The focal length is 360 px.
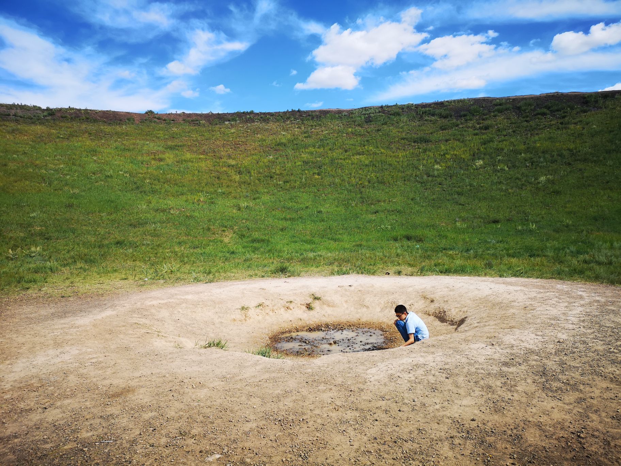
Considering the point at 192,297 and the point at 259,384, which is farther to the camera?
the point at 192,297

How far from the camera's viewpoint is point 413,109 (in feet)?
167

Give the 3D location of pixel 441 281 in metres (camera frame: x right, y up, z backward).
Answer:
(4.71, -1.73, -12.88)

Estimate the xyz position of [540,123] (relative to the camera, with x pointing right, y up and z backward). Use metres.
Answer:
(24.30, 11.60, -37.84)

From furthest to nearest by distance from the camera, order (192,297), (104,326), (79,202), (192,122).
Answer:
(192,122)
(79,202)
(192,297)
(104,326)

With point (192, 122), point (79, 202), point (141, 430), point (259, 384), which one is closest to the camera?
point (141, 430)

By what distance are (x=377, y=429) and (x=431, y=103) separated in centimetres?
5431

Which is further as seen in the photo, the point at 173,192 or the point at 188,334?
the point at 173,192

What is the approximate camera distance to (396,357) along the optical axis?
6.27 metres

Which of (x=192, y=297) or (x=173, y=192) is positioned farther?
(x=173, y=192)

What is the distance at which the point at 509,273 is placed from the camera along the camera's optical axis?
1387cm

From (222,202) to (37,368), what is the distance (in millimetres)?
23104

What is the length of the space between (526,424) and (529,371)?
1.46 meters

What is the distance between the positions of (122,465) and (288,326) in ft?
24.0

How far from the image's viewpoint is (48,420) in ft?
14.9

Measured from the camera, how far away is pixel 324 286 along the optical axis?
1277cm

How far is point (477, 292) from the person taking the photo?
10.8 metres

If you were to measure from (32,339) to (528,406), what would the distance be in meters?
8.99

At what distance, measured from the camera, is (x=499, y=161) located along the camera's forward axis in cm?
3241

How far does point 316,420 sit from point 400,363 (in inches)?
82.4

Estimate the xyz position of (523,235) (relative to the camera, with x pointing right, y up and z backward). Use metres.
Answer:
(11.91, -0.12, -20.00)

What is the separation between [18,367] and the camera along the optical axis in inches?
240

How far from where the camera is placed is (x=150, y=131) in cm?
4500
